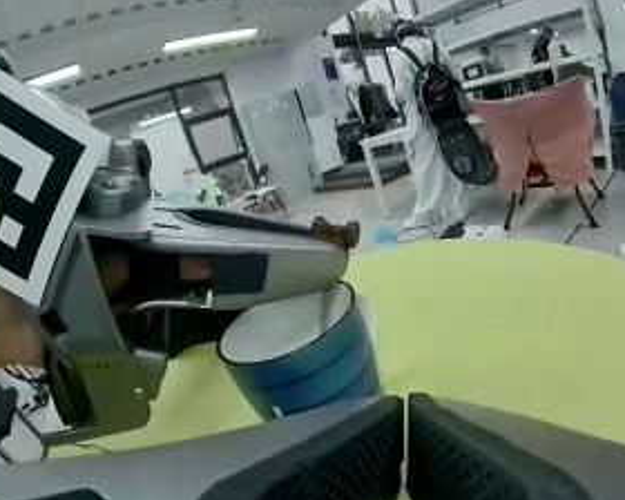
Query: Q: distance between the blue cup at <291, 358> and the spot at <284, 50> in centimeters?
Result: The direct distance between the blue cup at <291, 358> and the spot at <284, 50> works out to 605 cm.
Query: How far apart, point to point, are the spot at <324, 253> and the spot at <333, 128> in centimeters?
Result: Between the spot at <324, 253> and the spot at <333, 128>, the distance is 556 cm.
Query: Let me know whether the blue cup at <291, 358> is farther from the camera than 24 cm.
Result: no
Query: The spot at <295, 126> and the spot at <469, 324>: distance in centimeters?
Result: As the crow flies, the spot at <295, 126> to the spot at <469, 324> is 554 cm.
Query: What depth does the camera see the spot at <255, 170> at in centimeters?
Result: The spot at <255, 170> lies at roughly 534 cm from the camera.
Query: distance from camera to the spot at <324, 253> in centimeters?
Result: The estimated depth of the spot at <324, 253> from the camera is 18 cm.
